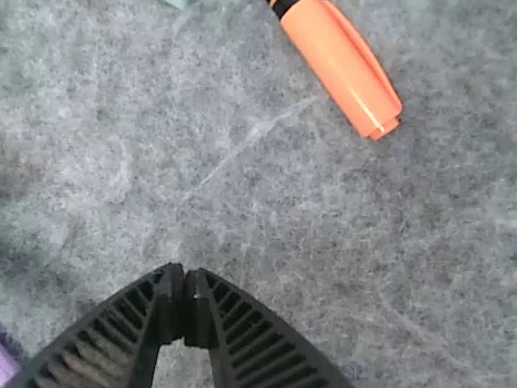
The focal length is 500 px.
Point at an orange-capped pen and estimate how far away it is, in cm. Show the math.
Position in the image: (329, 41)
Endpoints: (292, 41), (337, 8)
Span in pixels = √((337 - 292)² + (41 - 8)²) = 56 px
Physical span ≈ 1.5 cm
Distance = focal length · physical span / span in pixels = 500 · 1.5 / 56 = 13.4 cm
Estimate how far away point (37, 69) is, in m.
0.149
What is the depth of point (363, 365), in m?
0.137
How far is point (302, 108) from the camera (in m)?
0.147
